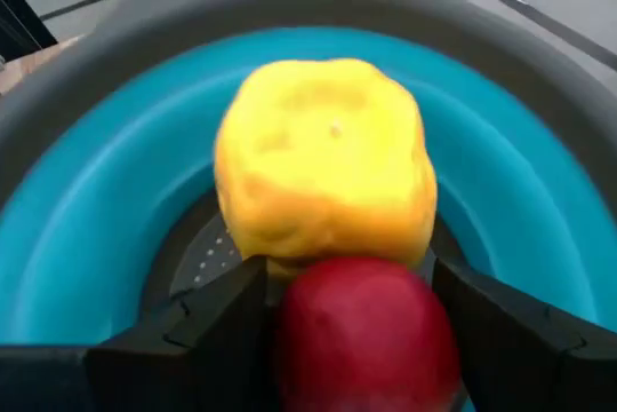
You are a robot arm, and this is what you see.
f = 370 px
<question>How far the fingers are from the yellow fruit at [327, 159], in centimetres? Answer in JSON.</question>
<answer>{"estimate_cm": 3.4}</answer>
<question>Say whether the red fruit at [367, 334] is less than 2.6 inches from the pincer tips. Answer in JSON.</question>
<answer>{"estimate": true}</answer>
